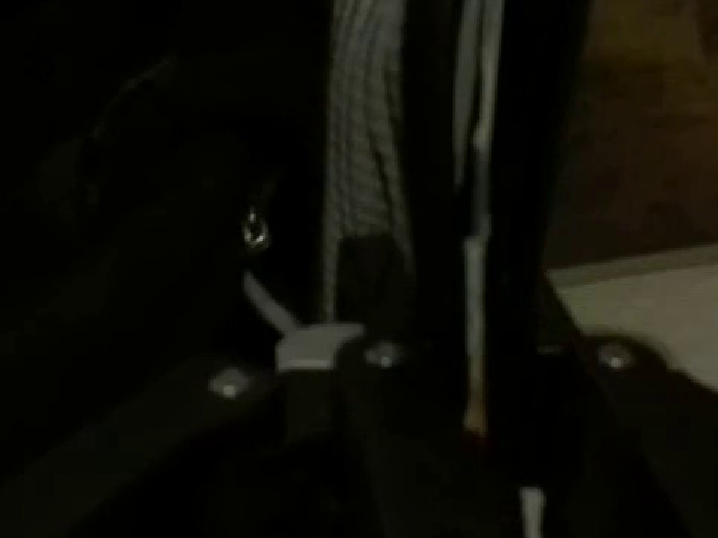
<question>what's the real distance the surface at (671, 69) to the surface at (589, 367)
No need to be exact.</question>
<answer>roughly 38 cm</answer>
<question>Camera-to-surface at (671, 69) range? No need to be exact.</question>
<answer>48 cm from the camera.</answer>
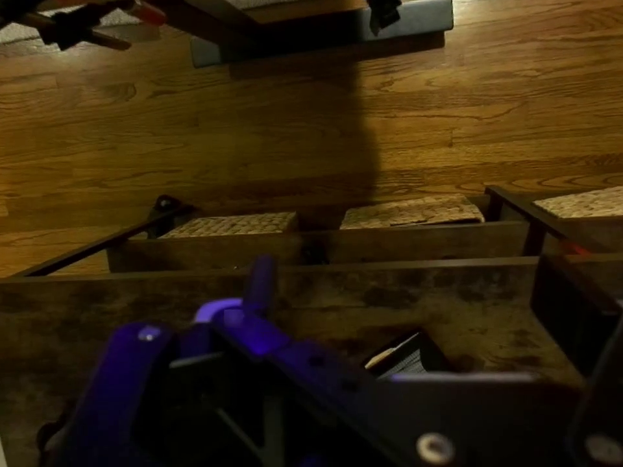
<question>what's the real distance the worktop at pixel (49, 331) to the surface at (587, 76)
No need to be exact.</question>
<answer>roughly 132 cm</answer>
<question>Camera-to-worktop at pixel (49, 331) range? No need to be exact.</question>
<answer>70 cm from the camera.</answer>
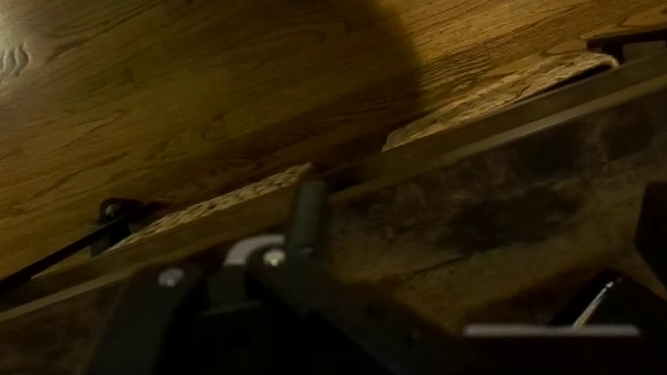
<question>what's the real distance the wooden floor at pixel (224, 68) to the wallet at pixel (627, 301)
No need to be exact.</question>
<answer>roughly 94 cm</answer>
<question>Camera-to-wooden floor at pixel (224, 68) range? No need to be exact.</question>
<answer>109 cm from the camera.</answer>
